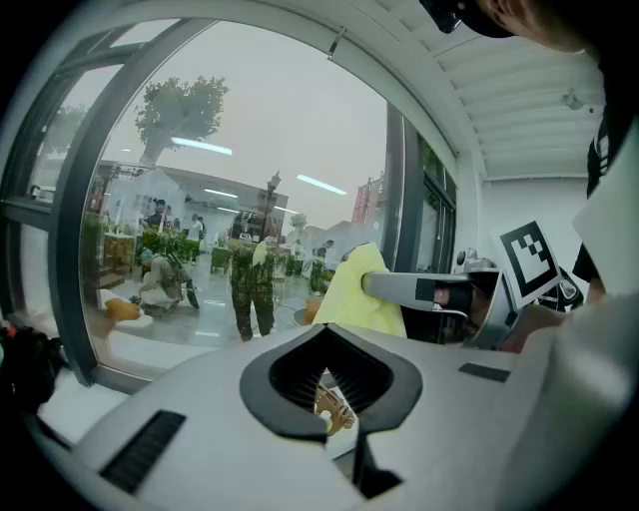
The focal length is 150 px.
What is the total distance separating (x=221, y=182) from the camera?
0.56 m

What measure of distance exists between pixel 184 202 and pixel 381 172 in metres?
1.21

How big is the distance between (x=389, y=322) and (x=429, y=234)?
4.486 ft

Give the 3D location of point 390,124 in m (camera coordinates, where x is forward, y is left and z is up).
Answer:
(0.989, -0.594, 1.110)

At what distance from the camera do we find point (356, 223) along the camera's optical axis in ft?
3.06

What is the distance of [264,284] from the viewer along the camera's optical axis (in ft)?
2.29

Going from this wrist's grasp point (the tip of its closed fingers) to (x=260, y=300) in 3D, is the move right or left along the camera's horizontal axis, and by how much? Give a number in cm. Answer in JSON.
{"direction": "left", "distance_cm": 31.2}

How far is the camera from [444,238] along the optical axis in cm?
129.3

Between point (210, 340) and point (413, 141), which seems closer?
point (210, 340)

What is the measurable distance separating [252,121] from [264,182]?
13.88 inches

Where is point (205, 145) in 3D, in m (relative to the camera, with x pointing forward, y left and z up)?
(0.496, 0.532, 0.495)

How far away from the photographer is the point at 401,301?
12.8 cm

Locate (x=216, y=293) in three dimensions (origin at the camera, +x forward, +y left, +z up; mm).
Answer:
(605, 490, -189)

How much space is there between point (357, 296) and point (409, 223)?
0.95m

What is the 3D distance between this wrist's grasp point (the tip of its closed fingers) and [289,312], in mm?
733

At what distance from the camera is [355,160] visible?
90.5 cm

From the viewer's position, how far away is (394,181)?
977 millimetres

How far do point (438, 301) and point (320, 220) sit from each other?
765mm

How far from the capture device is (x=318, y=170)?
2.582ft

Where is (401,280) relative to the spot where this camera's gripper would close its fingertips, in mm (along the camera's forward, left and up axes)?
(20, -67, 28)

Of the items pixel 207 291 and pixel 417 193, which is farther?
pixel 417 193

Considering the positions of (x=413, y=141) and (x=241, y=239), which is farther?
(x=413, y=141)

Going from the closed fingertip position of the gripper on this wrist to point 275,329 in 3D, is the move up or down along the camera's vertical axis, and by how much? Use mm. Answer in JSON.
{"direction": "down", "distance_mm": 360}

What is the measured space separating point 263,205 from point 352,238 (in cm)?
55.5

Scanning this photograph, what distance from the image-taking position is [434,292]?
0.11 m
